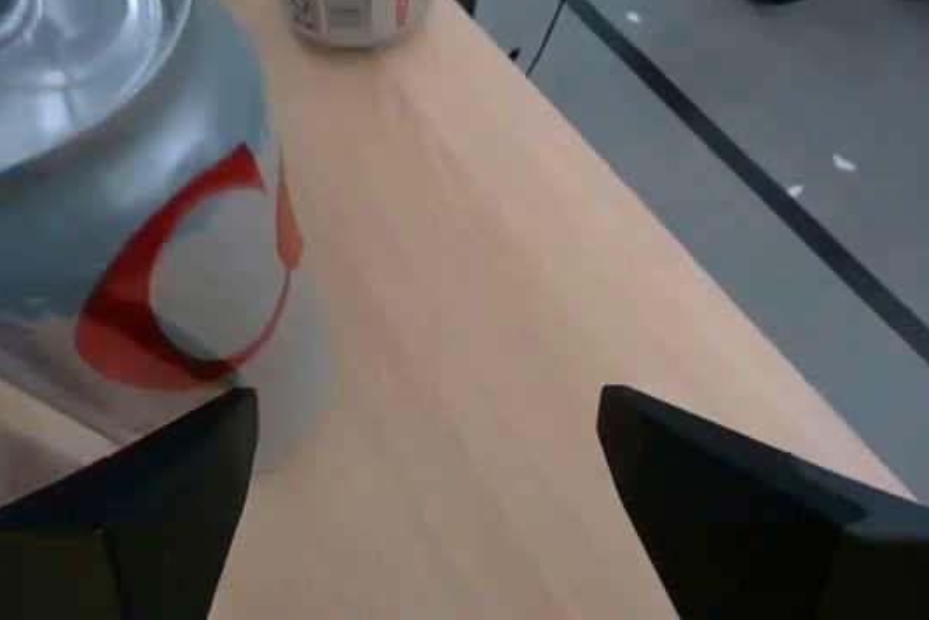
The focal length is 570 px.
Query: Quick sanity check: is the can at (x=65, y=229) closer than 10 centimetres to the end effector tips?
Result: Yep.
